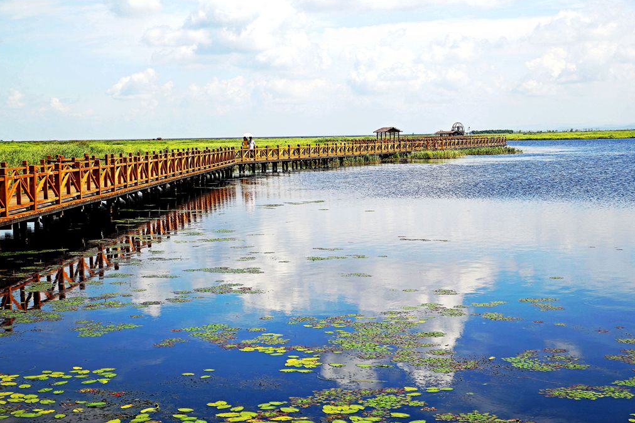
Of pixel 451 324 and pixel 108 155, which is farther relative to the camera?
pixel 108 155

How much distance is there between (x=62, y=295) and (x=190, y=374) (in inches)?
229

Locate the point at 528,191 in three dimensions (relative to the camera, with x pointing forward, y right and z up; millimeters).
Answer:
(38015, 11417, 1071)

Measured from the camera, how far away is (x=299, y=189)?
42.0 meters

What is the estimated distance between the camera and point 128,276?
1549 cm

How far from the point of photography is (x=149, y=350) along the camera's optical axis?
9.99 metres

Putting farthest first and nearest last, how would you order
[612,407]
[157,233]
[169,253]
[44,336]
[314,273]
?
[157,233] → [169,253] → [314,273] → [44,336] → [612,407]

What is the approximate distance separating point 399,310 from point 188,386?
15.3 feet

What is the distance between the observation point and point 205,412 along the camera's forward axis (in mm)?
7702

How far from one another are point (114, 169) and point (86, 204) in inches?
179

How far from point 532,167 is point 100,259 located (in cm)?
5446

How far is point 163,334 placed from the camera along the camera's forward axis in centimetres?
1081

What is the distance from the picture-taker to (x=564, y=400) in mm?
8036

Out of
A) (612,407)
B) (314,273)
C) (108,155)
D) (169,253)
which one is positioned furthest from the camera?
(108,155)

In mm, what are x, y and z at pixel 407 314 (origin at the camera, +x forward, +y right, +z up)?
(11792, 1507, -1734)

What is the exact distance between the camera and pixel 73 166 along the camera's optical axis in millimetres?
26424

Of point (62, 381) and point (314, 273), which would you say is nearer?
point (62, 381)

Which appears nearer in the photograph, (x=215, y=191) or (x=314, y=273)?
(x=314, y=273)

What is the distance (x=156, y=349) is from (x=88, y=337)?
1.32 m

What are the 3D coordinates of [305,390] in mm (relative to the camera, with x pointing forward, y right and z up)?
(8329, -142, -2126)

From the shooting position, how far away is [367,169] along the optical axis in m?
67.3

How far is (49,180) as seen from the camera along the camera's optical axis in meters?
22.6

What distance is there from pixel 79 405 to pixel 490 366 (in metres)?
5.10
